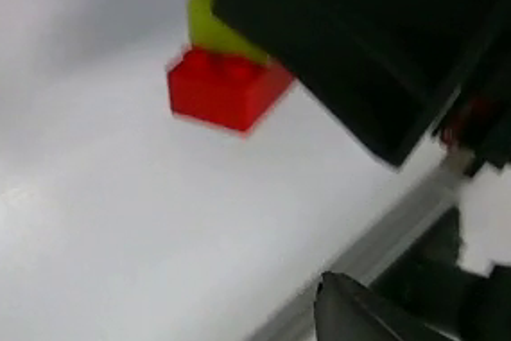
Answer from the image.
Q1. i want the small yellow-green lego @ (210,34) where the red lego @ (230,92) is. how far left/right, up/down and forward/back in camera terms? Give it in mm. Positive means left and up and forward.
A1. -6, -21, -9

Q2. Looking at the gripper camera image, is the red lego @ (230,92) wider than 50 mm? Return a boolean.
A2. False

